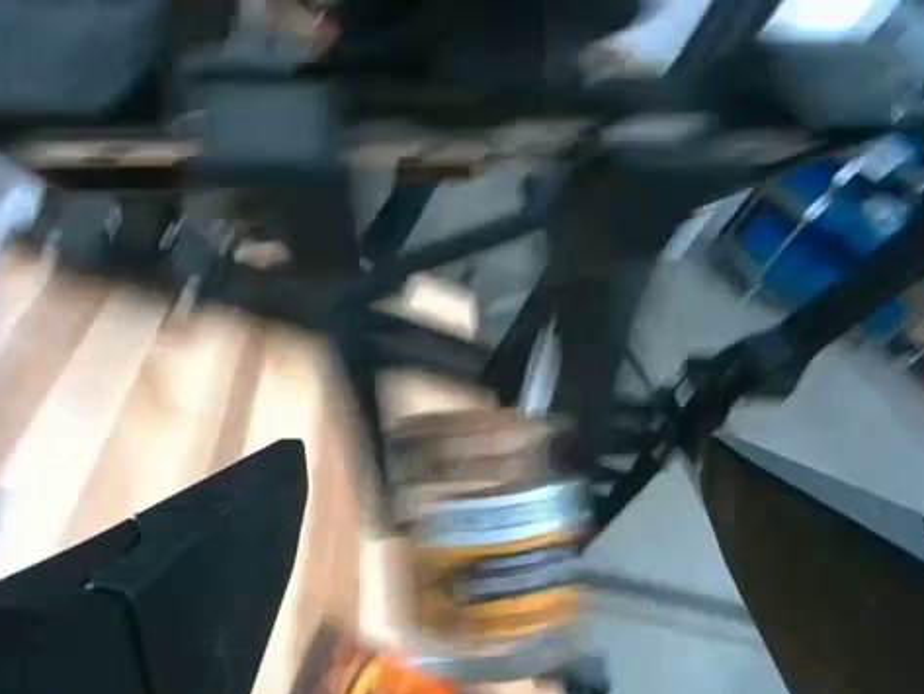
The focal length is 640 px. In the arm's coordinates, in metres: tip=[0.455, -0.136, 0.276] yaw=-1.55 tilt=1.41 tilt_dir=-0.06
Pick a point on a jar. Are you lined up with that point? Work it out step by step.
Jar: at (483, 519)
Where the gripper would land if it went straight down: (449, 567)
Gap right in the image ≈ 0.003 m
Gap up in the image ≈ 0.006 m
Image right, in the arm's axes = (cos(yaw), sin(yaw)) = (cos(-1.55), sin(-1.55)) = (0.021, -1.000)
Image up, in the arm's axes = (-sin(yaw), cos(yaw)) = (1.000, 0.021)
Move = gap right × image right + gap up × image up = 0.003 × (0.021, -1.000) + 0.006 × (1.000, 0.021) = (0.006, -0.003) m
Goal = tip + move = (0.455, -0.136) + (0.006, -0.003) = (0.461, -0.139) m
Distance to move = √(0.006² + (-0.003)²) = 0.007 m
Lined up (within 0.02 m)? 0.007 < 0.02, so yes
